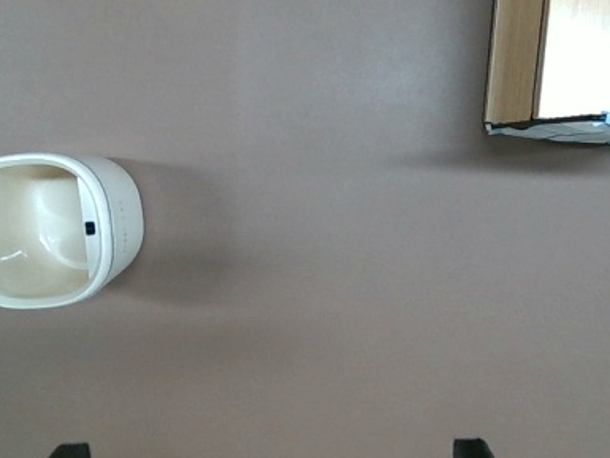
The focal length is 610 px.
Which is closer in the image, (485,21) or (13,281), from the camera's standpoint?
(13,281)

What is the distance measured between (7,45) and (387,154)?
0.41m

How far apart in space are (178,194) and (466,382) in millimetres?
371

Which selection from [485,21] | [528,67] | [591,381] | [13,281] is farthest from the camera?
[591,381]

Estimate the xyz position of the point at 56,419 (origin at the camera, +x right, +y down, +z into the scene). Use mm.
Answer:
(-275, 210, 679)

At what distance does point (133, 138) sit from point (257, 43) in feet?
0.53

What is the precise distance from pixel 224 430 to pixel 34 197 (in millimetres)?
318

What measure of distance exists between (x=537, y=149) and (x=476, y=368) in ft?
0.80

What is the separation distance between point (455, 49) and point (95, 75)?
0.37 meters

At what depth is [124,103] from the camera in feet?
2.08

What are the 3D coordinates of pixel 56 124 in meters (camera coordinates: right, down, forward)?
(-0.258, -0.109, 0.637)

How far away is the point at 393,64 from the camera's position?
62.2 centimetres

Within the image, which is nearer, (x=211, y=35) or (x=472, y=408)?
(x=211, y=35)

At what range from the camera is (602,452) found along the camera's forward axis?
669 millimetres

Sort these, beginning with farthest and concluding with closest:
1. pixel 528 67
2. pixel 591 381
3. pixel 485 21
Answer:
pixel 591 381, pixel 485 21, pixel 528 67

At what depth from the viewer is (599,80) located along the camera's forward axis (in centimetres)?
46.6

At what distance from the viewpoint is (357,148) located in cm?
63.4

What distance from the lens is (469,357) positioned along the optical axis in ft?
2.16

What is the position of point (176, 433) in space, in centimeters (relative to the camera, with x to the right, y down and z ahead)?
(-14.2, 22.6, 67.8)

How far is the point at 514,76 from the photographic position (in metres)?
0.57

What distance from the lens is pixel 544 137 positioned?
584mm

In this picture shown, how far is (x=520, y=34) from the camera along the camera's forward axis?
0.56 metres

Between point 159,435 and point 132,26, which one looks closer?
point 132,26
